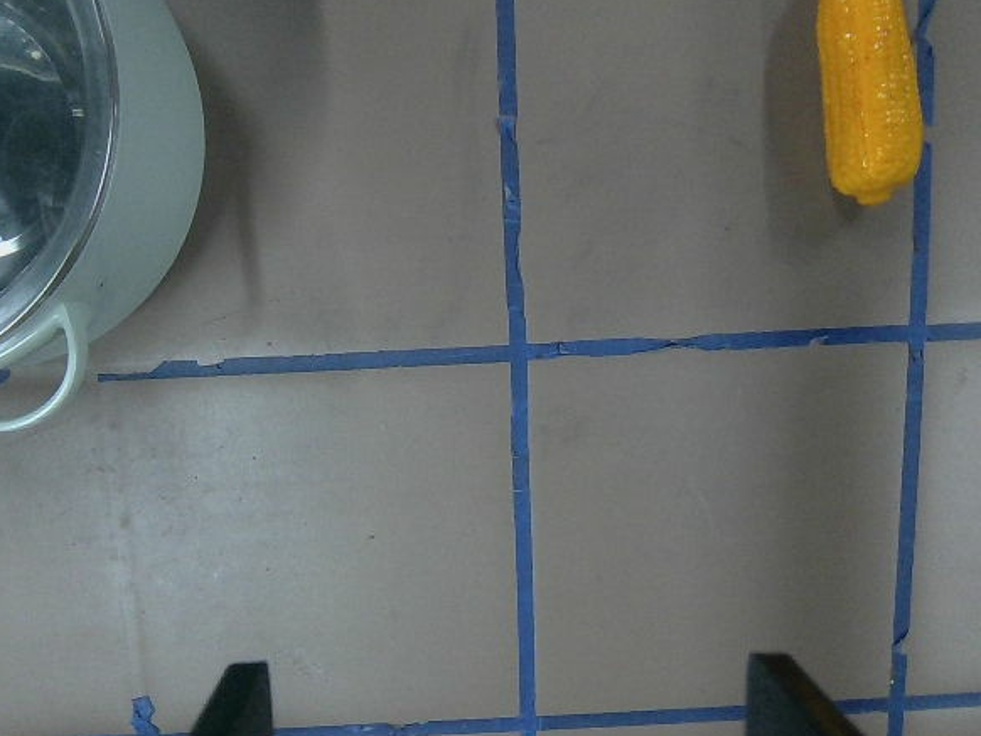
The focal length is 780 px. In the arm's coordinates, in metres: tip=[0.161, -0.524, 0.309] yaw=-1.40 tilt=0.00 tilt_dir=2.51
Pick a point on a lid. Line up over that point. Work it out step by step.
Lid: pixel (9, 91)
Where the gripper would land: (468, 442)
Gap right in the picture: about -0.226 m
Gap up in the picture: about 0.191 m
Picture right, in the arm's axes = (cos(yaw), sin(yaw)) = (cos(-1.40), sin(-1.40)) = (0.170, -0.985)
Picture up, in the arm's axes = (-sin(yaw), cos(yaw)) = (0.985, 0.170)
Move = gap right * picture right + gap up * picture up = -0.226 * (0.170, -0.985) + 0.191 * (0.985, 0.170) = (0.150, 0.255) m
Target = tip + move = (0.161, -0.524) + (0.150, 0.255) = (0.311, -0.269) m
Distance to move = sqrt(0.150^2 + 0.255^2) = 0.296 m
Lined up before the move (within 0.02 m)? 0.296 >= 0.02, so no
